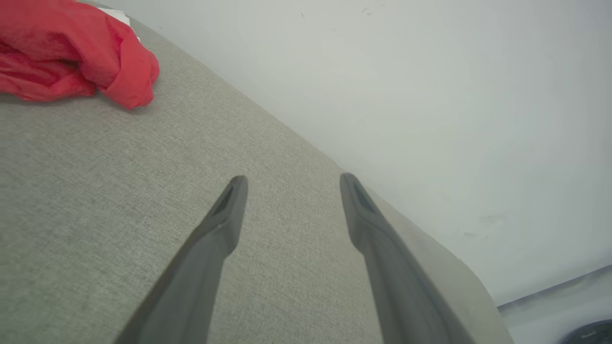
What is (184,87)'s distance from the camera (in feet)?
1.070

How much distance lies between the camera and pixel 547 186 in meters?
0.665

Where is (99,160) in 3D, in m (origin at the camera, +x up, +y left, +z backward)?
(0.004, 0.168, -0.190)

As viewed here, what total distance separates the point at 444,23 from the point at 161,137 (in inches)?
23.23

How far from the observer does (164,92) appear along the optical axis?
29.3 cm

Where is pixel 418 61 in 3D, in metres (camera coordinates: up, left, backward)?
(0.243, -0.270, -0.537)

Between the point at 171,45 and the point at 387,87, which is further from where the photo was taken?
the point at 387,87

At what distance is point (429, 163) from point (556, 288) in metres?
0.918

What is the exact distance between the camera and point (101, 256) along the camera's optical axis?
154 millimetres

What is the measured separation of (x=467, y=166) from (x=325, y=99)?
1.494 ft

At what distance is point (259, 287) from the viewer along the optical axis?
0.674ft

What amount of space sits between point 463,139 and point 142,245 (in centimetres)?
72.7

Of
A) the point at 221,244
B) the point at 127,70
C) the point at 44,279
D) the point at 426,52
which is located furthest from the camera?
the point at 426,52

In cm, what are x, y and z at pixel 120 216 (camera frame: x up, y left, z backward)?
(-3.9, 13.8, -17.5)

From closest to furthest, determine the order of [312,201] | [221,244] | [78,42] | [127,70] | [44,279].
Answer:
[221,244], [44,279], [78,42], [127,70], [312,201]

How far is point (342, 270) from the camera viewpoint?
0.921ft

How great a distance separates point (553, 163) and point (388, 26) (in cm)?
61.4

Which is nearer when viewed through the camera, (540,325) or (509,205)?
(509,205)

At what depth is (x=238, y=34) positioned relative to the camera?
0.551 m

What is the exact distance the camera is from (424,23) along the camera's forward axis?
0.495m

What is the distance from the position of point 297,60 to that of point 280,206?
0.416m

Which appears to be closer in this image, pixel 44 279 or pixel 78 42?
pixel 44 279

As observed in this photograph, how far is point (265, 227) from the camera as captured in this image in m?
0.251
